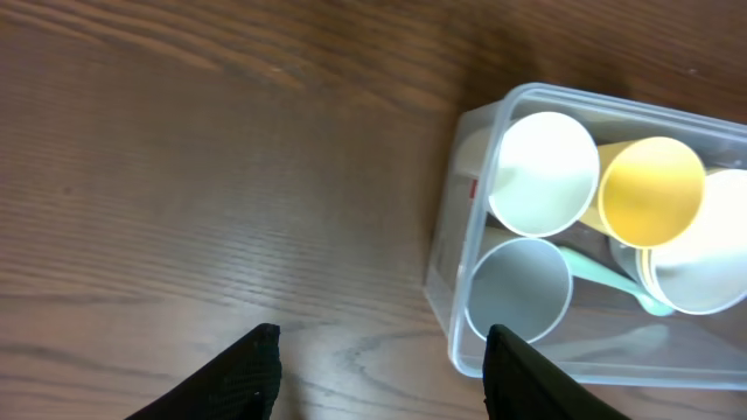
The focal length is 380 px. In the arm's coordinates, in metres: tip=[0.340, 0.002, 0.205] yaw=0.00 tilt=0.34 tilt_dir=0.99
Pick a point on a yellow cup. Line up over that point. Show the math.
Yellow cup: pixel (644, 208)
Going straight down, the gripper lands at: (324, 206)
Error right in the picture ≈ 0.227 m
Error up in the picture ≈ 0.007 m
Picture right, in the arm's axes = (cos(yaw), sin(yaw)) = (cos(0.00), sin(0.00)) = (1.000, 0.000)
Picture up, in the arm's axes = (-sin(yaw), cos(yaw)) = (0.000, 1.000)
Move = error right × picture right + error up × picture up = 0.227 × (1.000, 0.000) + 0.007 × (0.000, 1.000) = (0.227, 0.007) m
Target = tip + move = (0.340, 0.002) + (0.227, 0.007) = (0.567, 0.009) m
Distance to move = √(0.227² + 0.007²) = 0.227 m
Already lined up (within 0.02 m)? 0.227 ≥ 0.02, so no
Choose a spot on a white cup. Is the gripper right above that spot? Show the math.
White cup: pixel (543, 180)
Going straight down, the gripper lands at: (324, 206)
Error right in the picture ≈ 0.137 m
Error up in the picture ≈ 0.028 m
Picture right, in the arm's axes = (cos(yaw), sin(yaw)) = (cos(0.00), sin(0.00)) = (1.000, 0.000)
Picture up, in the arm's axes = (-sin(yaw), cos(yaw)) = (0.000, 1.000)
Move = error right × picture right + error up × picture up = 0.137 × (1.000, 0.000) + 0.028 × (0.000, 1.000) = (0.137, 0.028) m
Target = tip + move = (0.340, 0.002) + (0.137, 0.028) = (0.477, 0.030) m
Distance to move = √(0.137² + 0.028²) = 0.140 m
Lined up (within 0.02 m)? 0.140 ≥ 0.02, so no
